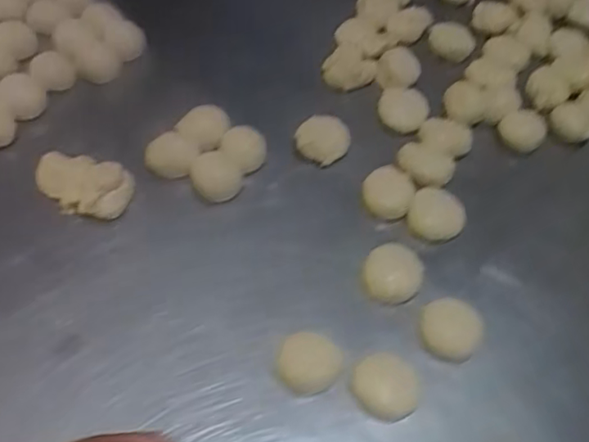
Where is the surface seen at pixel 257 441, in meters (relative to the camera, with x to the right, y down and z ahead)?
(-0.027, 0.159, 0.443)

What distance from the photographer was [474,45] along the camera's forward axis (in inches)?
28.27

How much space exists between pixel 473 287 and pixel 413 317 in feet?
0.245

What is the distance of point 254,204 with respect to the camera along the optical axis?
0.582 meters

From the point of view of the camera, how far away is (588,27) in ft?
2.480

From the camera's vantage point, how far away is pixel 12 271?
0.521 m

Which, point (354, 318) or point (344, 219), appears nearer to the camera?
point (354, 318)

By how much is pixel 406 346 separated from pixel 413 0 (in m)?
0.453

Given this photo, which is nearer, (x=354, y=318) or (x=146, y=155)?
(x=354, y=318)

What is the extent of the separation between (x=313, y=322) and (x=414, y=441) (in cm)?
12.0

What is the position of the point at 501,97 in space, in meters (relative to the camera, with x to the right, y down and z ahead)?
(0.219, -0.130, 0.653)

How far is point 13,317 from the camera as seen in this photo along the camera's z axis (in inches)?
19.68

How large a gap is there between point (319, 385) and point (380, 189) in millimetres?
198

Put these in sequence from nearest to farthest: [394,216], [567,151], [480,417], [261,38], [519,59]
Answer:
1. [480,417]
2. [394,216]
3. [567,151]
4. [519,59]
5. [261,38]

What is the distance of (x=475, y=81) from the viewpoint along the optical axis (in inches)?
26.15

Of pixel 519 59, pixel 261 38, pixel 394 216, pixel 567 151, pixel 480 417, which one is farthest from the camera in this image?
pixel 261 38

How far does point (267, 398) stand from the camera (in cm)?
46.5

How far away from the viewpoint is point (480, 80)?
2.173ft

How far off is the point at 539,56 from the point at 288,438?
20.39 inches

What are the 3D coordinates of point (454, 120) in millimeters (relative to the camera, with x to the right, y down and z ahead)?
(165, -104, 638)

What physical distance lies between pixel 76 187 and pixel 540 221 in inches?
16.99

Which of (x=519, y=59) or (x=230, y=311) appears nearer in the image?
(x=230, y=311)

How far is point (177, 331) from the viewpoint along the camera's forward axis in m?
0.497
